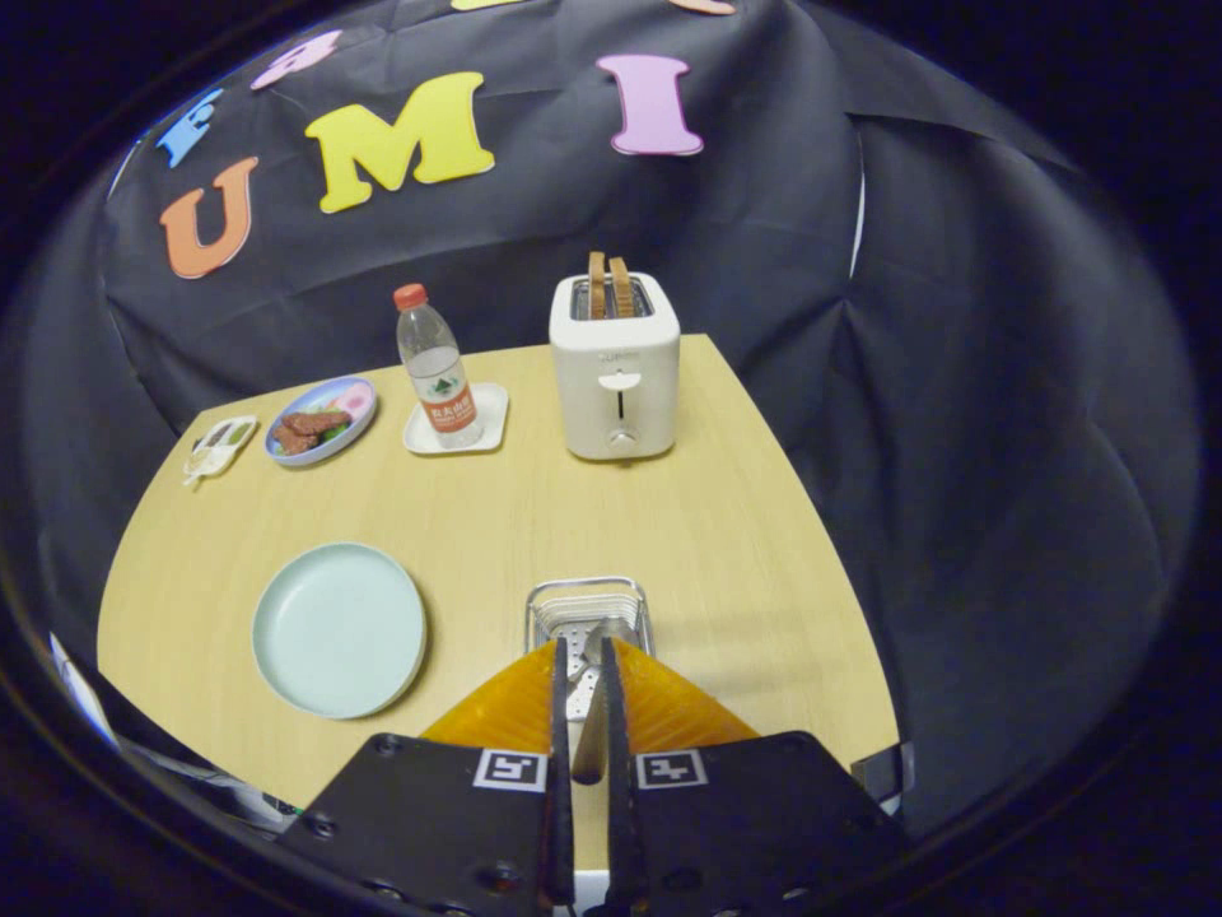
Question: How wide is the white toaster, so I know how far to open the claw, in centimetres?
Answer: 11.2 centimetres

